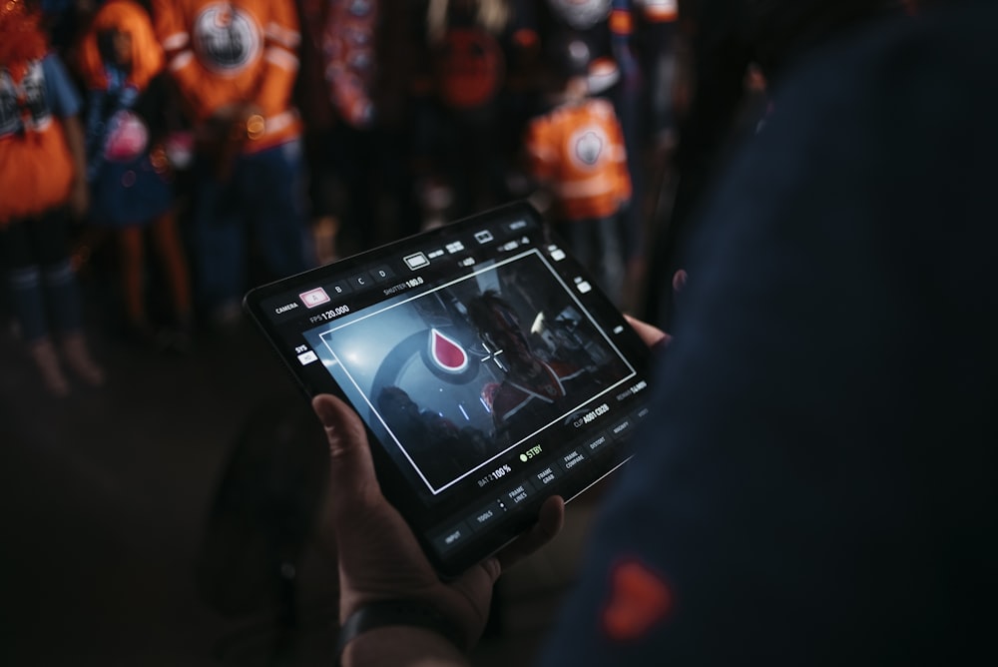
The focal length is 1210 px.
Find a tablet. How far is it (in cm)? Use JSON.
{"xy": [468, 373], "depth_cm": 74.0}
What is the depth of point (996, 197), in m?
0.432
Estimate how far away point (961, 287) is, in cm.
43.0
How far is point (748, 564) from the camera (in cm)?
44.0
